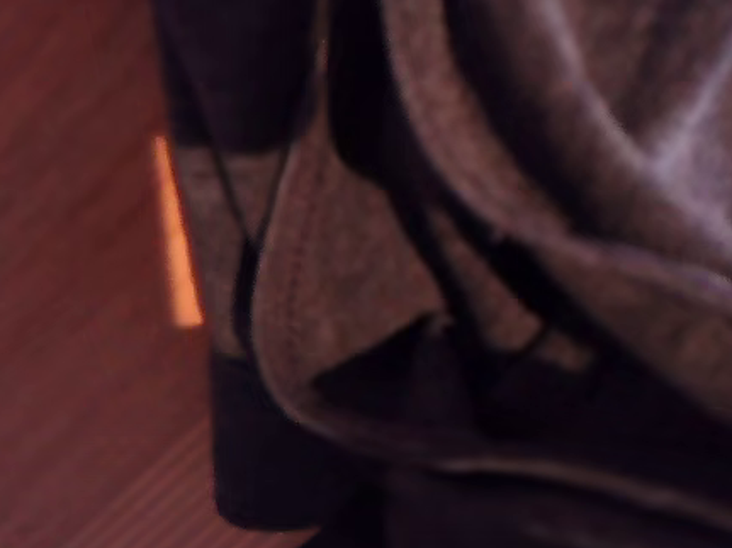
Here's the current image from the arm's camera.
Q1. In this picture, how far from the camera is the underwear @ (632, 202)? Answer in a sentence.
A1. Its depth is about 3.6 inches.

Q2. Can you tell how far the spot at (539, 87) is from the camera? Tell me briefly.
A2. Around 3.7 inches.

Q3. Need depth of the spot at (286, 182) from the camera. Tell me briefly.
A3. About 4.2 inches.

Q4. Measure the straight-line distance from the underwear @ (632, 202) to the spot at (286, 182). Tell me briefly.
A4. Approximately 1.8 inches.

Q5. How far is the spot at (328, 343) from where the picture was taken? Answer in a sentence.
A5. The camera is 4.3 inches from the spot at (328, 343).

